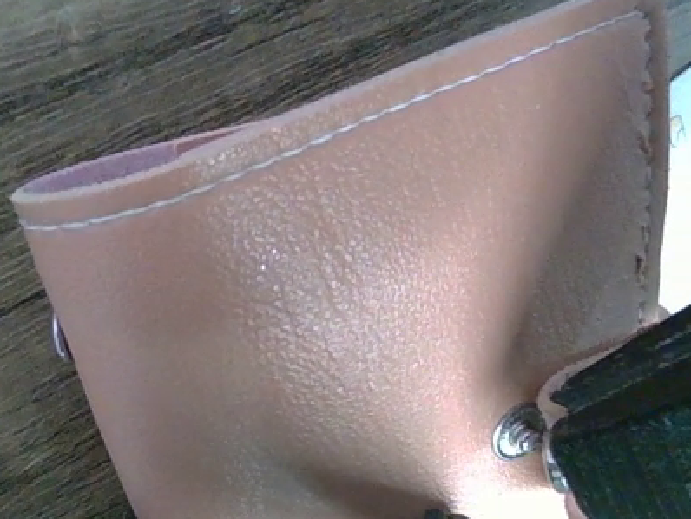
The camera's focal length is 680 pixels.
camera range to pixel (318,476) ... 7.9 centimeters
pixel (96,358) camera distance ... 6.8 centimeters
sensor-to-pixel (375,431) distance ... 8.1 centimeters
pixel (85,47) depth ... 7.3 centimeters
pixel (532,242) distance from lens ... 8.3 centimeters
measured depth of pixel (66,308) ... 6.7 centimeters
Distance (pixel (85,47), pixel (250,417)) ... 4.4 centimeters
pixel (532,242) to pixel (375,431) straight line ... 2.9 centimeters
